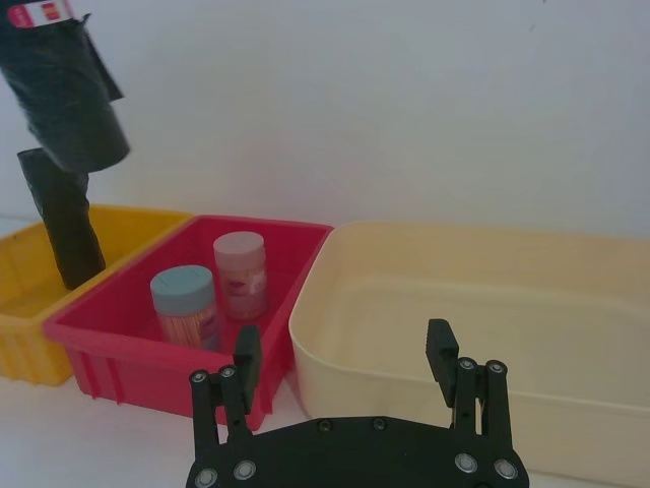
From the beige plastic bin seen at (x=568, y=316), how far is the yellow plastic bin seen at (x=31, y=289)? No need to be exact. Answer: 608 mm
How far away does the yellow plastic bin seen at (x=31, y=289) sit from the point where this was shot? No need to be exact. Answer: 469 mm
